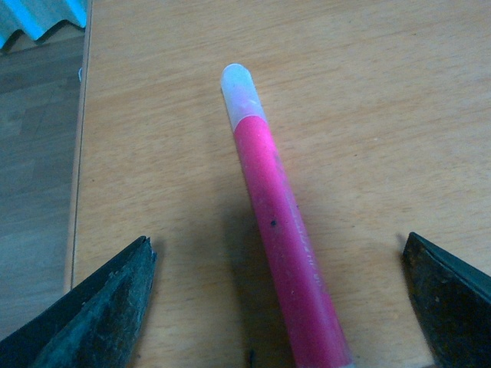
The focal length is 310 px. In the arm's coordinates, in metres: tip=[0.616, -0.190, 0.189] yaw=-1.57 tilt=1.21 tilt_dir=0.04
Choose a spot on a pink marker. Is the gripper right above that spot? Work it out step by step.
Pink marker: pixel (317, 341)
Where the gripper would land: (272, 252)
Offset right in the picture ~ 0.011 m
Offset up in the picture ~ -0.028 m
Picture right, in the arm's axes = (cos(yaw), sin(yaw)) = (cos(-1.57), sin(-1.57)) = (0.001, -1.000)
Picture up, in the arm's axes = (-sin(yaw), cos(yaw)) = (1.000, 0.001)
Move = offset right * picture right + offset up * picture up = 0.011 * (0.001, -1.000) + (-0.028) * (1.000, 0.001) = (-0.028, -0.011) m
Goal = tip + move = (0.616, -0.190) + (-0.028, -0.011) = (0.588, -0.201) m
Length of the move = sqrt((-0.028)**2 + (-0.011)**2) = 0.030 m
Lined up (within 0.02 m)? 0.030 >= 0.02, so no
